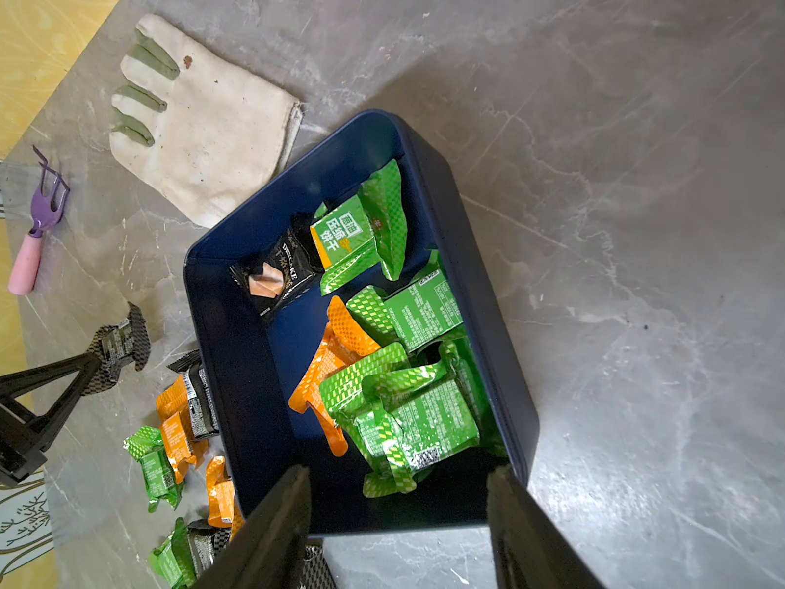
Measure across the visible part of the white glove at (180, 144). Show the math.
Physical size ~ 14.5 cm
Edges: (155, 188), (229, 63)
Size in the image = sqrt((229 - 155)**2 + (188 - 63)**2) = 145 px
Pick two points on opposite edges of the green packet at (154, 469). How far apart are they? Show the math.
Physical size ~ 7.3 cm
Edges: (139, 430), (166, 500)
Size in the image = sqrt((166 - 139)**2 + (500 - 430)**2) = 75 px
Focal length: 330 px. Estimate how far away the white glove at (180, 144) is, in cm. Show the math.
Distance from the camera = focal length * physical size / size in the image = 330 * 14.5 / 145 = 33.0 cm
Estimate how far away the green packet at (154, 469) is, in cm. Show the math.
Distance from the camera = focal length * physical size / size in the image = 330 * 7.3 / 75 = 32.1 cm
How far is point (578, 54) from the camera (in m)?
0.17
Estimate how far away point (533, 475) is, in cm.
18.8
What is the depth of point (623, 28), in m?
0.16
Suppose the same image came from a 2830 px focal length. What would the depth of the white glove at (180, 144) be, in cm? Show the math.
Distance from the camera = focal length * physical size / size in the image = 2830 * 14.5 / 145 = 283.0 cm
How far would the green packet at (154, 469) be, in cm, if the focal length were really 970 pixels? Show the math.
Distance from the camera = focal length * physical size / size in the image = 970 * 7.3 / 75 = 94.4 cm
